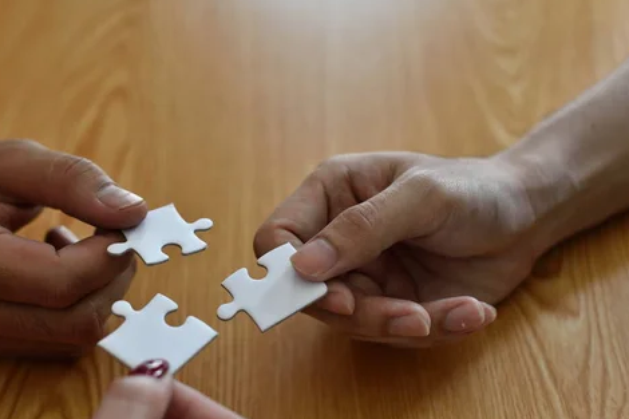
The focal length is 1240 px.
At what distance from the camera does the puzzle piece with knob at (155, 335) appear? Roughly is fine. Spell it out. forty-six centimetres
